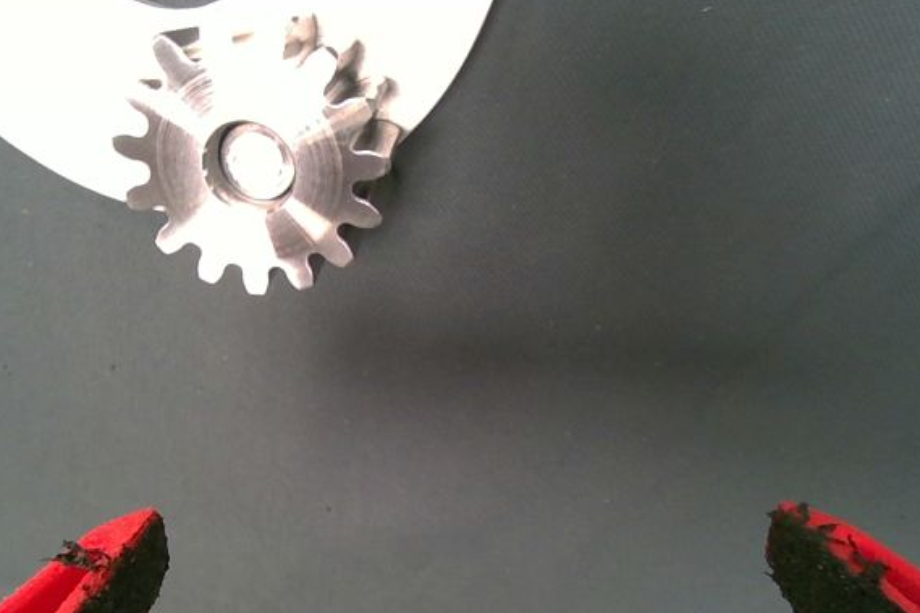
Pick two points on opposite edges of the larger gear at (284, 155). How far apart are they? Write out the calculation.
Real span ≈ 4.9 cm
Endpoints: (150, 171), (393, 143)
Apparent span = √((393 − 150)² + (171 − 143)²) = 245 px
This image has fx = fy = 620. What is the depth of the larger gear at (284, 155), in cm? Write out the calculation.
Distance from the camera = focal length × real span / apparent span = 620 × 4.9 / 245 = 12.4 cm
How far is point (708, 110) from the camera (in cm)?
13.5
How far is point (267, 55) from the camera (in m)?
0.116
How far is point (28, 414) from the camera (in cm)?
19.1
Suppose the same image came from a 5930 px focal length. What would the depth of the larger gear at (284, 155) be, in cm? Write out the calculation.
Distance from the camera = focal length × real span / apparent span = 5930 × 4.9 / 245 = 118.6 cm
